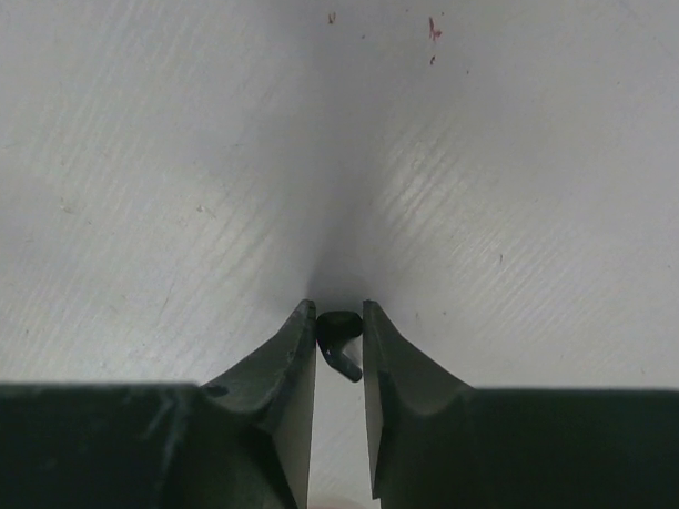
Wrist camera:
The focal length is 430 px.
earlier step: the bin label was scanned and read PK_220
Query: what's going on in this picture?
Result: a dark two-fingered gripper is holding a small dark object over a scuffed, pale surface.
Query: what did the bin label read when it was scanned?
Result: it read PK_220
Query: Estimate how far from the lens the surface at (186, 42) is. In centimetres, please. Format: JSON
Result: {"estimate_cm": 11.6}
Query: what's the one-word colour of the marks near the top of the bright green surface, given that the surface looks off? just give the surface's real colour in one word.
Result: grey
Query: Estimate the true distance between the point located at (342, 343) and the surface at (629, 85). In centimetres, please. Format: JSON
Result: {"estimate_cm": 11.8}
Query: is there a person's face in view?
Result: no, there isn't
